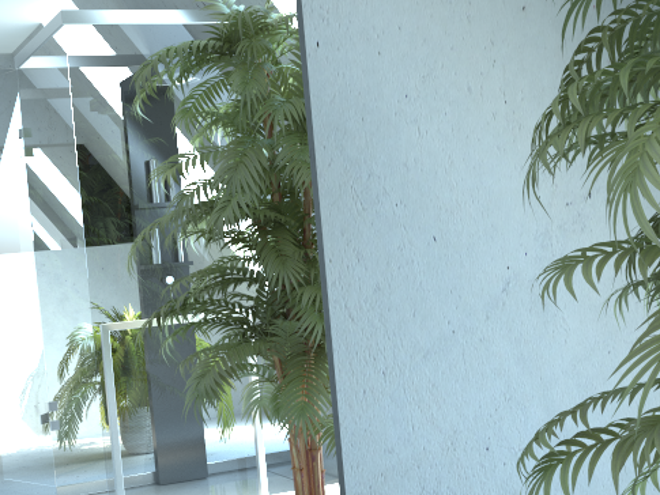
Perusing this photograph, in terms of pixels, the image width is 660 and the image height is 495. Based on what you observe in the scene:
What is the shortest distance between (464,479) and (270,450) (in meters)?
0.50

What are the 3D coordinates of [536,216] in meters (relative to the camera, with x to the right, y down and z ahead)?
(0.51, -0.07, 2.98)

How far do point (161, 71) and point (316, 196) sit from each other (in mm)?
449

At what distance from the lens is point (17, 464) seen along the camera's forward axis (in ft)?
8.00

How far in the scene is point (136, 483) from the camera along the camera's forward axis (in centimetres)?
254

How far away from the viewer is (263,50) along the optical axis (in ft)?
8.87

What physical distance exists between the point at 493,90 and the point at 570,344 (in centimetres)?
66

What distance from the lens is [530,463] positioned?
294cm

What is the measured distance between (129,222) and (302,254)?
1.34 feet

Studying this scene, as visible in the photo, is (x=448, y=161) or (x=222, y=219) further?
(x=448, y=161)

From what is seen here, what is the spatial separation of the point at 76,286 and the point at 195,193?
330 mm

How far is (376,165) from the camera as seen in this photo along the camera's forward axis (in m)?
2.80

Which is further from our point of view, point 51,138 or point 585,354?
point 585,354

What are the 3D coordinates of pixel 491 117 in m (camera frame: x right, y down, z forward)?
(0.39, -0.31, 2.93)

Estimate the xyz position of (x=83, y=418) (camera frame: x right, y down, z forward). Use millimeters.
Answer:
(-516, 358, 2500)

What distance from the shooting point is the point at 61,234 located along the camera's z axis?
2.50 m

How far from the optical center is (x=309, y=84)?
2.73 metres

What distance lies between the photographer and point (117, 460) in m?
2.53

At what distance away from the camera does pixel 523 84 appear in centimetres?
297

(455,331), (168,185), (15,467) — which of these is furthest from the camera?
(455,331)

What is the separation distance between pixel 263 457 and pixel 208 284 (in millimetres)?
405

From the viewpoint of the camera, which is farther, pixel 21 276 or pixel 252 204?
pixel 252 204

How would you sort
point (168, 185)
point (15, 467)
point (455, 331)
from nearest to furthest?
1. point (15, 467)
2. point (168, 185)
3. point (455, 331)
